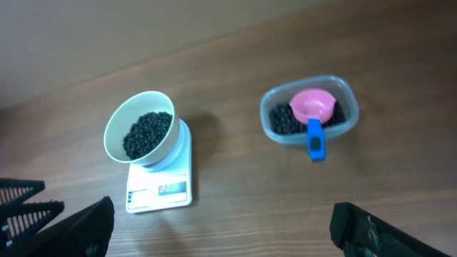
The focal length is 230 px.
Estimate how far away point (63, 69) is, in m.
0.758
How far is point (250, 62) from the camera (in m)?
0.602
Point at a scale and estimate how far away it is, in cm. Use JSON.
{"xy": [159, 181], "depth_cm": 49.0}
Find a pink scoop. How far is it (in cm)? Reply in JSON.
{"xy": [313, 101], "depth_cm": 43.7}
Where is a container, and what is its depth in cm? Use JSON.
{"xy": [330, 83], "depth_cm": 42.4}
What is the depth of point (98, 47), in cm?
69.2
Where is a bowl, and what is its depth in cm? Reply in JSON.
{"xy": [151, 101], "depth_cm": 52.9}
